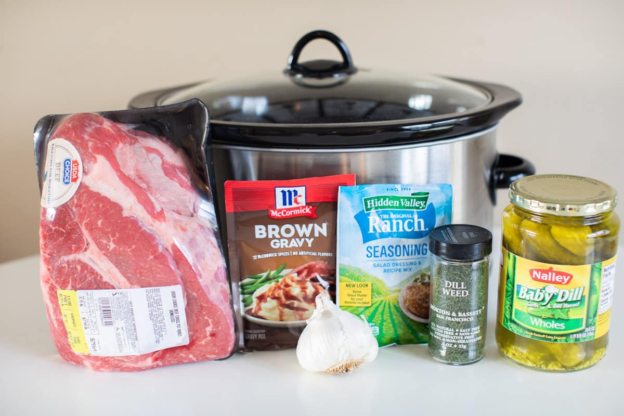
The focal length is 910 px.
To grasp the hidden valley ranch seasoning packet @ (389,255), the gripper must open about 3 inches.
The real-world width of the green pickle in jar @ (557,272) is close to 3 inches.
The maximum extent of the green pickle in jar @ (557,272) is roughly 6 inches.
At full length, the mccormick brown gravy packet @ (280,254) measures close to 6 inches.
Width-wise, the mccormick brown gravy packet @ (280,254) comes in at 4 inches.
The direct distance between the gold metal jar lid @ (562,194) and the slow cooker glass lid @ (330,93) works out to 9 inches.
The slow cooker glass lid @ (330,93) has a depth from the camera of 31 inches.
